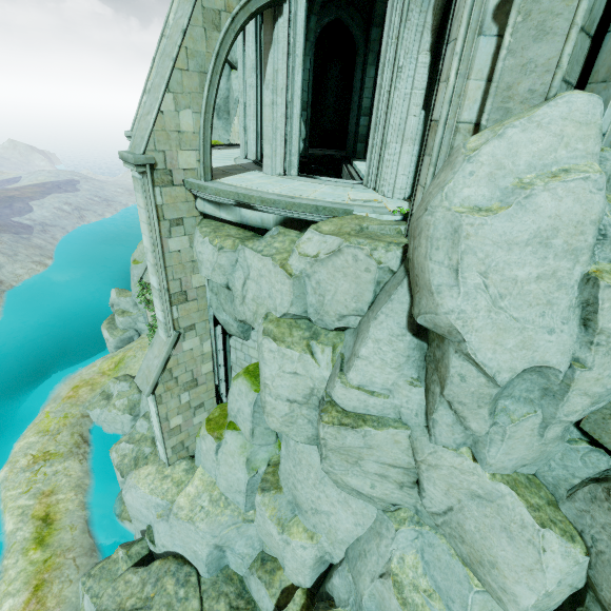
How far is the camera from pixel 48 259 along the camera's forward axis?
39166mm

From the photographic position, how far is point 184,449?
1244cm

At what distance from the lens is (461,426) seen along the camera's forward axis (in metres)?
4.39

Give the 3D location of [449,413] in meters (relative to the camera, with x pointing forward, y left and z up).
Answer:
(4.43, -1.90, -1.42)

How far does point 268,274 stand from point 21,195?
200ft

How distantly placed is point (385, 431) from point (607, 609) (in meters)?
3.14

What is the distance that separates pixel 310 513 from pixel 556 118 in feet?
28.9

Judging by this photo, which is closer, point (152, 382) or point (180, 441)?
point (152, 382)

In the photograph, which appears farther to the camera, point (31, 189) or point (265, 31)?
point (31, 189)

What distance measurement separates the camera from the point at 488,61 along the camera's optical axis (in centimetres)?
412

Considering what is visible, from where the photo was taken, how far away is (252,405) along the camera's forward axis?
895 cm

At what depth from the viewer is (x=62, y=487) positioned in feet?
54.4

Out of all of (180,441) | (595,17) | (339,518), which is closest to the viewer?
(595,17)

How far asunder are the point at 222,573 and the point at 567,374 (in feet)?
37.5

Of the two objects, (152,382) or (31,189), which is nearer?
(152,382)

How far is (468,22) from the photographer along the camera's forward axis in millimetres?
4082

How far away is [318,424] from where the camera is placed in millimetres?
5925

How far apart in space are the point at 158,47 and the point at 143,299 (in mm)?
10457

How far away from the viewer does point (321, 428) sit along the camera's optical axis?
5.72 m

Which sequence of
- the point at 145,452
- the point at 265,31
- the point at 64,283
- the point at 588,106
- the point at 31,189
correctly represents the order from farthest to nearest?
1. the point at 31,189
2. the point at 64,283
3. the point at 145,452
4. the point at 265,31
5. the point at 588,106

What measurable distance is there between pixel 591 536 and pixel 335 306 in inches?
179

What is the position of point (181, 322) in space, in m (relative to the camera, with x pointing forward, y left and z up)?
(10.15, 3.66, -0.51)

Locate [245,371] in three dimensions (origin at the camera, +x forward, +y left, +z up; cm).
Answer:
(919, 159, -177)
